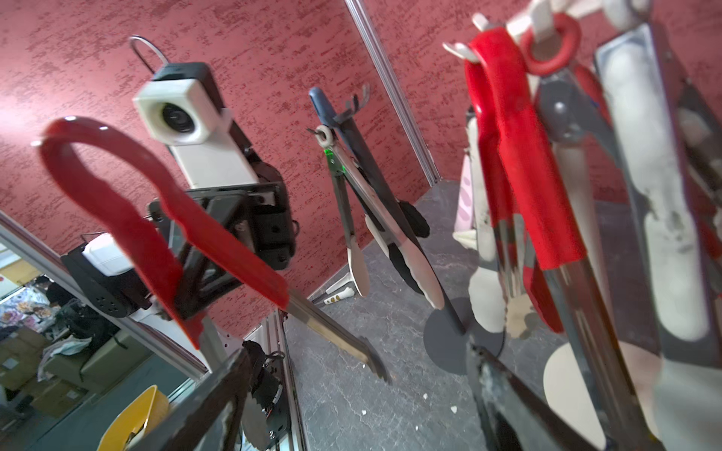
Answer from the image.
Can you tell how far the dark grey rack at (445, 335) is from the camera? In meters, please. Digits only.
0.470

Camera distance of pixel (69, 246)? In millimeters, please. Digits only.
643

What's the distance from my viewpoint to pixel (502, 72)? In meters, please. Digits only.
0.121

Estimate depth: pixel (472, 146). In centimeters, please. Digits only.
17.4

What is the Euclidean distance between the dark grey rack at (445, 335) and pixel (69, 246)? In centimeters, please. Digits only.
92.0

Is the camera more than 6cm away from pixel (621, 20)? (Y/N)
Y

